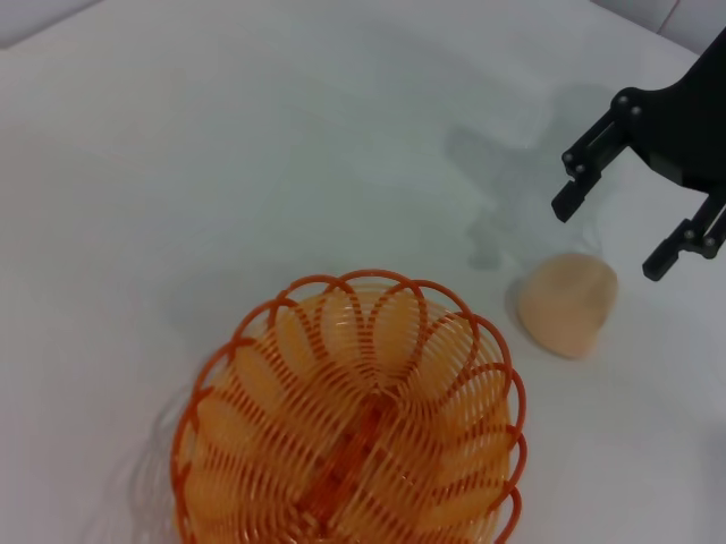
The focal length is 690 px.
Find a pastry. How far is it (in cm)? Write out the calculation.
Position in the image: (566, 303)
Endpoints: (540, 346), (586, 255)
Apparent size = sqrt((586 - 540)^2 + (346 - 255)^2) = 102 px
True size ≈ 6.0 cm
Distance from the camera = focal length * true size / apparent size = 690 * 6.0 / 102 = 40.6 cm
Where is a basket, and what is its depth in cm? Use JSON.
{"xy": [454, 374], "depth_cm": 34.5}
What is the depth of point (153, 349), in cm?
33.3
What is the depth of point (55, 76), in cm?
44.0
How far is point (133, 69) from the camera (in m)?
0.467
